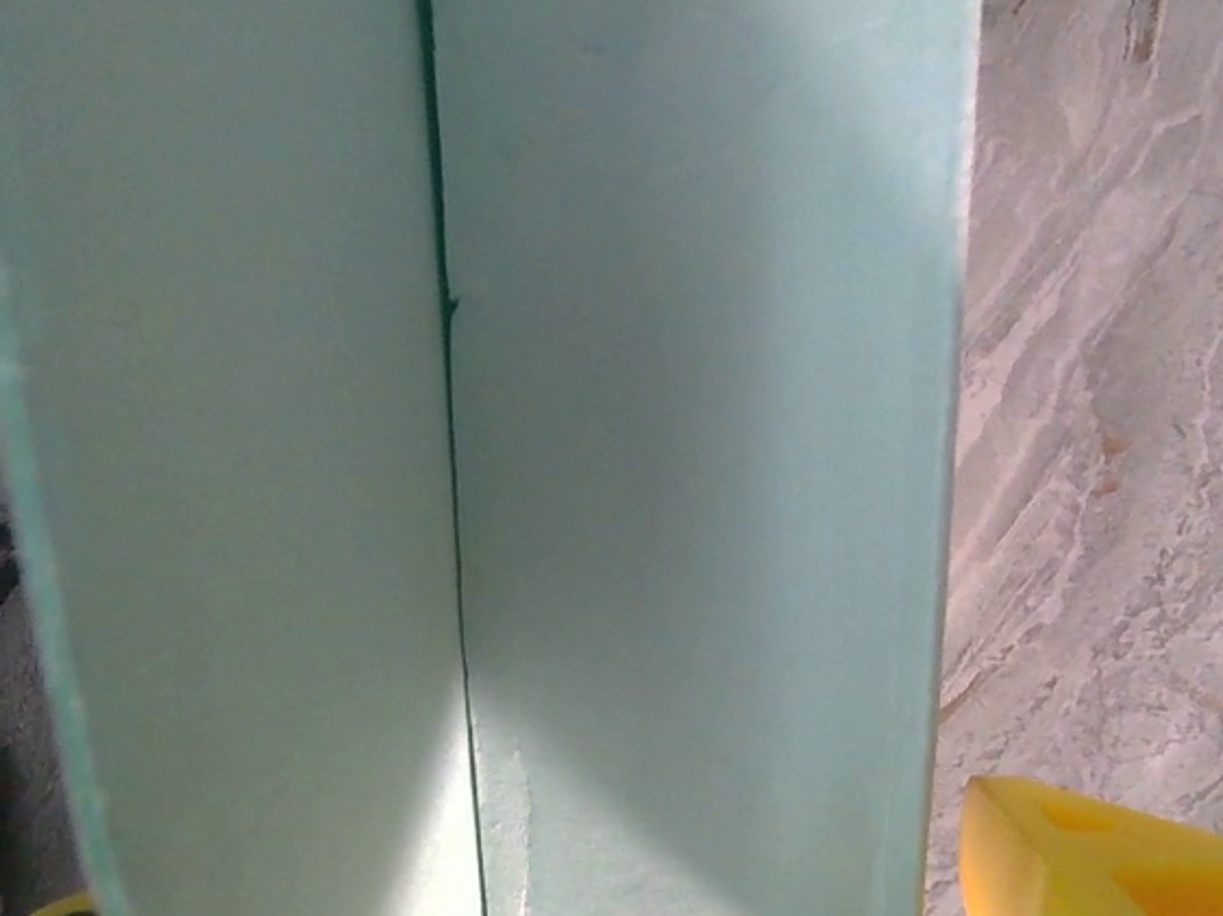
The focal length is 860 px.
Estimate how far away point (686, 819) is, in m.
0.073
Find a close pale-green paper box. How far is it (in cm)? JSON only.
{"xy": [697, 421], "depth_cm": 6.4}
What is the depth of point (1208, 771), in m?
0.165
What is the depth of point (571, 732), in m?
0.071
